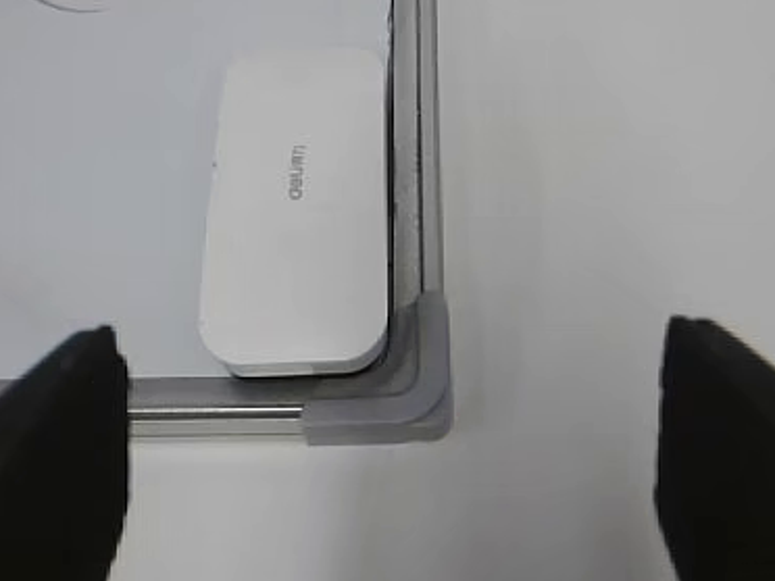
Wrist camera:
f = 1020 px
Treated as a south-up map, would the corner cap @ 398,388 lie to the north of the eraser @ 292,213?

Yes.

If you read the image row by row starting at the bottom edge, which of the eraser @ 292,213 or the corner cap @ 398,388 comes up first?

The corner cap.

